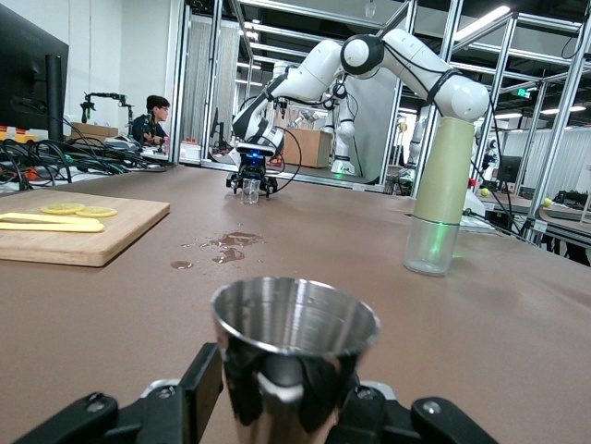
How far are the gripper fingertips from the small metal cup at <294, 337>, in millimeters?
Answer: 36 mm.
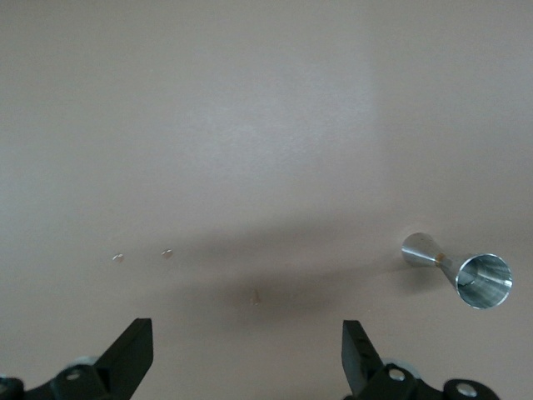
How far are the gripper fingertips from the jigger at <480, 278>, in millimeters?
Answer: 249 mm.
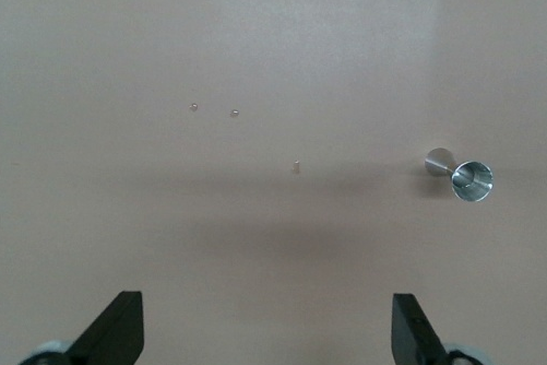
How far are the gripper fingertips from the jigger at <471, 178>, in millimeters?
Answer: 421 mm.
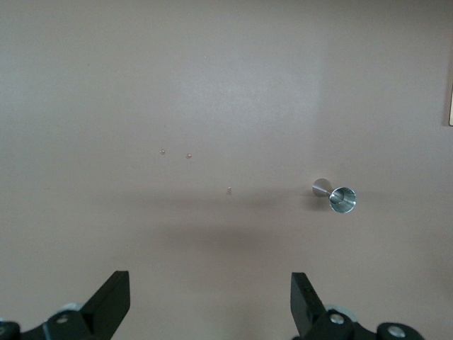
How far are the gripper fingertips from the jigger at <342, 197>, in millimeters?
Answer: 421 mm.
